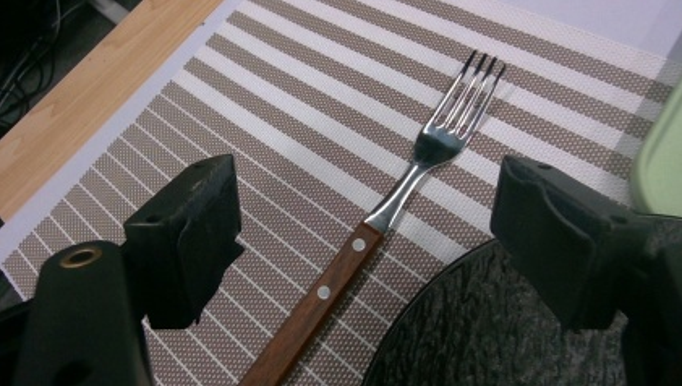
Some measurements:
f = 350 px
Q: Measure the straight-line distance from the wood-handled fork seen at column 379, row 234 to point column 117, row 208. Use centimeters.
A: 15.9 centimeters
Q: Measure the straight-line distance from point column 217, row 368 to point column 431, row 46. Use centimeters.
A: 20.7 centimeters
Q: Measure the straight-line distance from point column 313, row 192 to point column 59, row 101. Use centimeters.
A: 24.3 centimeters
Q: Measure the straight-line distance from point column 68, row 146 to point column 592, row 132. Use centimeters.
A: 32.9 centimeters
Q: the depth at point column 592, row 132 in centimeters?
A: 16.9 centimeters
